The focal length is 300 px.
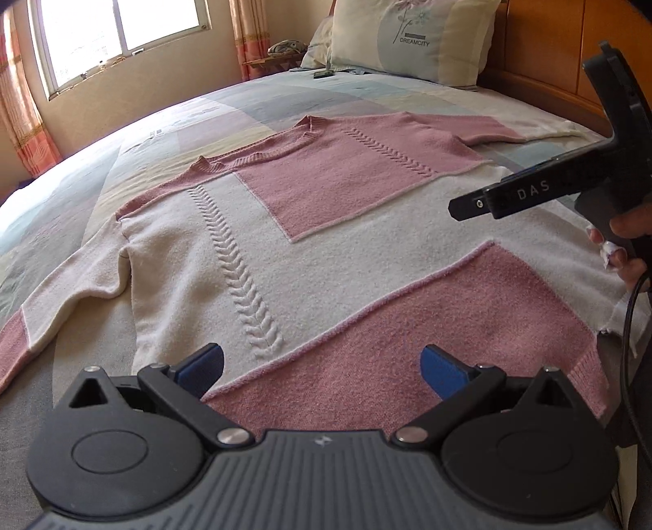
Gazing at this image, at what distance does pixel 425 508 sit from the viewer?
0.039m

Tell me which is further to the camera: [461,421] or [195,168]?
[195,168]

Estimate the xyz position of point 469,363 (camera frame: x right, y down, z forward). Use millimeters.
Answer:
(86, 52, 159)

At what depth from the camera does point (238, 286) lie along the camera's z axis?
0.741 feet

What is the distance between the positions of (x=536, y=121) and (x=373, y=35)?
631 mm

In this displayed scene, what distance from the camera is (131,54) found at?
4.848ft

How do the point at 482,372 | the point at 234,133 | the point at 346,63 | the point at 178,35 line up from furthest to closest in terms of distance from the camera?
the point at 178,35, the point at 346,63, the point at 234,133, the point at 482,372

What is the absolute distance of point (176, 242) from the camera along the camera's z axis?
272 mm

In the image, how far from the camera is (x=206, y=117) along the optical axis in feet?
2.265

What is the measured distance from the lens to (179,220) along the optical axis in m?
0.301

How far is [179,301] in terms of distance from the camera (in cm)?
21.7

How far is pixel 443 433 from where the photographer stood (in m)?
0.061

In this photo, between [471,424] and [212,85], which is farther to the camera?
[212,85]

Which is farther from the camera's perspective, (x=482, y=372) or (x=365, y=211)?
(x=365, y=211)

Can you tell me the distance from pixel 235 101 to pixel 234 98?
3.39 inches

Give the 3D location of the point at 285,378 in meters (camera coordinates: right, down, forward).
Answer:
(-0.022, 0.060, 0.170)

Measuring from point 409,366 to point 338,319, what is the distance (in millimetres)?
55

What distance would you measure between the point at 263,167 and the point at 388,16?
0.799 meters

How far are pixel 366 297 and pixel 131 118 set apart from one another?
8.066 feet

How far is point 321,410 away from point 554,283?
0.196 metres

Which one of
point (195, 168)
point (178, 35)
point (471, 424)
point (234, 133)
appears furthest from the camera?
point (178, 35)

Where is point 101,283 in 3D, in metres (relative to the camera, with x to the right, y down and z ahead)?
(-0.216, 0.009, 0.239)

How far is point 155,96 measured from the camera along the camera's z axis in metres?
1.744
